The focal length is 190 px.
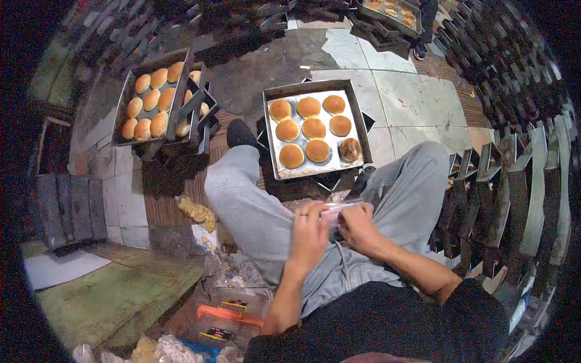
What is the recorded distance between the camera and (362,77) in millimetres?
929

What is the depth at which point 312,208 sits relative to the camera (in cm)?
40.8

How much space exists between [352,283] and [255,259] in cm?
24.0

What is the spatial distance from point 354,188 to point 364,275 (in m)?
0.56

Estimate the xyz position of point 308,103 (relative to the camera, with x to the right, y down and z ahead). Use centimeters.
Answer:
(4.7, -36.0, 79.5)

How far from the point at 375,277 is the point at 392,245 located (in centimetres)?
8.7

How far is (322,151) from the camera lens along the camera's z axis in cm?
79.0

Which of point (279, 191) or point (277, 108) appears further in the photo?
point (279, 191)

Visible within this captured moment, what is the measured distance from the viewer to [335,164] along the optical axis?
2.590 feet

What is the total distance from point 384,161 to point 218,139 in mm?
874

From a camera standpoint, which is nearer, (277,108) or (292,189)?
(277,108)

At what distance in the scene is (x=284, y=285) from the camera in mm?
369

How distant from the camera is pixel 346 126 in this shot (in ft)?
2.58

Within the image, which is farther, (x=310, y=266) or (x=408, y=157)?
(x=408, y=157)

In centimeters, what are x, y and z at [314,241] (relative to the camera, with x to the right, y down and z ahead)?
(3.4, 12.2, 37.3)

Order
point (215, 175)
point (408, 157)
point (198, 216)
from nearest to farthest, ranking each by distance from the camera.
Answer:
point (215, 175) < point (408, 157) < point (198, 216)

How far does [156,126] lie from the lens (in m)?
0.54

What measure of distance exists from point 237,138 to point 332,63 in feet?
2.30

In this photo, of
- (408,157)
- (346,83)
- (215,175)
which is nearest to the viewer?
(215,175)

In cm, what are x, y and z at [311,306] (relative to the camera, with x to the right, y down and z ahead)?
(3.4, 30.5, 38.6)

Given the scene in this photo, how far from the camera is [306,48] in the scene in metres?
0.91

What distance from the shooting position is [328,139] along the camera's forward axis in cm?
78.9

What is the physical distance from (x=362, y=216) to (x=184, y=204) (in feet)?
2.86
